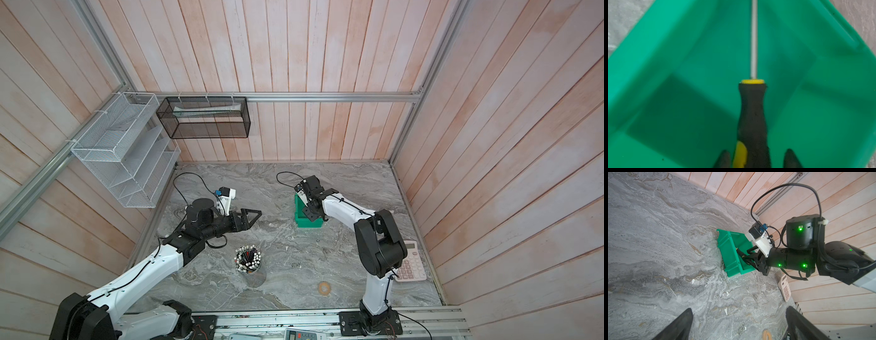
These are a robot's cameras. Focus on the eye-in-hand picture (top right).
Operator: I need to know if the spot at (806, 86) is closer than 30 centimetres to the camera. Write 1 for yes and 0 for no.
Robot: 1
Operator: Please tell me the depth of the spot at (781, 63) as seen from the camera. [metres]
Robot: 0.151 metres
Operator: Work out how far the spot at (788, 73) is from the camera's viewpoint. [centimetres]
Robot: 15.4 centimetres
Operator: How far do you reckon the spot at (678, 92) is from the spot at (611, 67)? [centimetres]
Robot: 8.1 centimetres
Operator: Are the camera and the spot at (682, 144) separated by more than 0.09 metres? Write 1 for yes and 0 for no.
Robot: 1
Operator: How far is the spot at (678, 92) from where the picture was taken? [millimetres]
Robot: 139 millimetres
